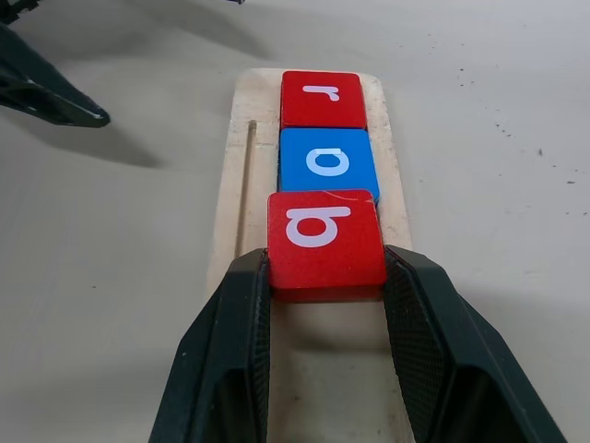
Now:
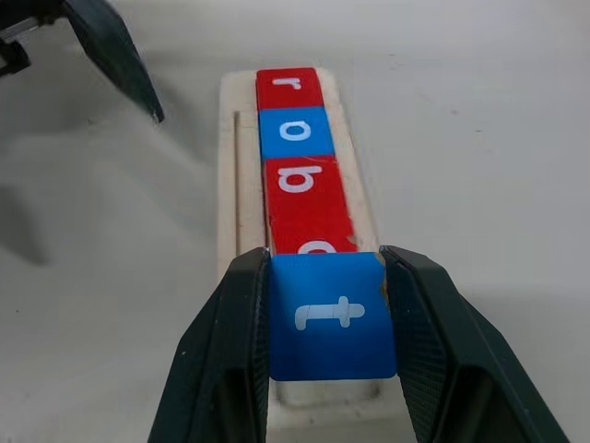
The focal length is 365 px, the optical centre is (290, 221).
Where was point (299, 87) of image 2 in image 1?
[336, 98]
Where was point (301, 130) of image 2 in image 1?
[336, 161]
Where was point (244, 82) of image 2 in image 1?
[267, 83]
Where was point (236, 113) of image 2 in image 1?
[252, 122]
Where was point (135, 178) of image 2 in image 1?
[109, 197]
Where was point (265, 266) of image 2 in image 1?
on the gripper
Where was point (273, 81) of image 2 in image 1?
[304, 88]
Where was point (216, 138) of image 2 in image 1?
[221, 154]
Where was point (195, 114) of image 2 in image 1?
[200, 119]
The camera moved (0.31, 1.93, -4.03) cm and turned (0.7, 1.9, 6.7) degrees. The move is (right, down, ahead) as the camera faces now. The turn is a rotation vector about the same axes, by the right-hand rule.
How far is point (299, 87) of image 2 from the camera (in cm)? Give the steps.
Same point in image 1: (336, 98)
Lens distortion: small
With the camera's turn undone = (336, 98) rotated by (-0.7, -1.9, -6.7) degrees = (309, 100)
Shift in y = 100 − 87 = 13 px
Pixels from centre = 100 − 221 = -121 px
Depth = (focal length × move down − pixels from centre × move ahead) ÷ shift = (365 × 1.93 − (-121) × (-4.03)) ÷ 13 = (704.45 − 487.63) ÷ 13 = 216.82 ÷ 13 = 16.7 cm
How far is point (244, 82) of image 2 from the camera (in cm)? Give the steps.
Same point in image 1: (267, 83)
Lens distortion: small
With the camera's turn undone = (267, 83) rotated by (-0.7, -1.9, -6.7) degrees = (239, 92)
Shift in y = 92 − 82 = 10 px
Pixels from centre = 92 − 221 = -129 px
Depth = (focal length × move down − pixels from centre × move ahead) ÷ shift = (365 × 1.93 − (-129) × (-4.03)) ÷ 10 = (704.45 − 519.87) ÷ 10 = 184.58 ÷ 10 = 18.5 cm
